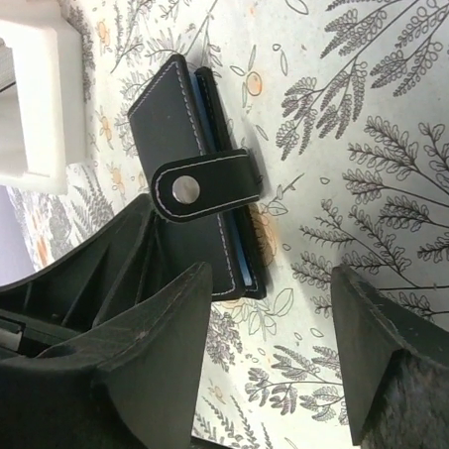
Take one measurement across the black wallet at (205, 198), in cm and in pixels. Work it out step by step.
Physical span ≈ 10.4 cm
Edge pixels: (169, 58), (232, 299)
Span in the image = √((232 − 169)² + (299 − 58)²) = 249 px
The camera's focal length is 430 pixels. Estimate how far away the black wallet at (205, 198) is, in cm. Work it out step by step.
Distance from the camera = focal length × physical span ÷ span in the image = 430 × 10.4 ÷ 249 = 18.0 cm
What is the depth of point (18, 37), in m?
0.247
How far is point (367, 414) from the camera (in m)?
0.094
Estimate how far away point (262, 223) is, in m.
0.182
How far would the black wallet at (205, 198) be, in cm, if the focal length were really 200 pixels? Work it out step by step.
Distance from the camera = focal length × physical span ÷ span in the image = 200 × 10.4 ÷ 249 = 8.4 cm
